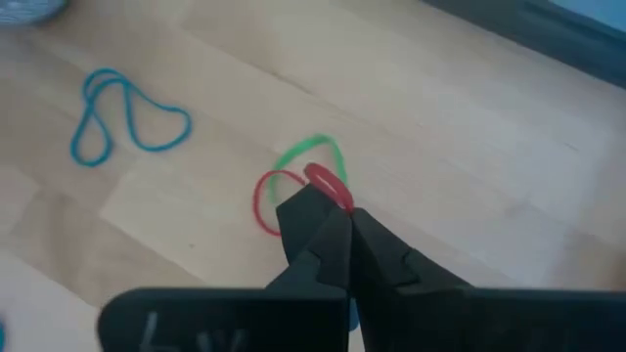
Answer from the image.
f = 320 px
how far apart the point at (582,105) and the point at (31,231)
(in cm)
The distance is about 37.7 centimeters.

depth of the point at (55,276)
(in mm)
Around 201 millimeters.

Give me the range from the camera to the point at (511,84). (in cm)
Estimated at 21.8 centimeters.

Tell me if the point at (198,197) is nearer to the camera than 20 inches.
Yes

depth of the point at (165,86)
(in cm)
Approximately 22.3 centimeters.

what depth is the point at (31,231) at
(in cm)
20.6 centimeters from the camera.

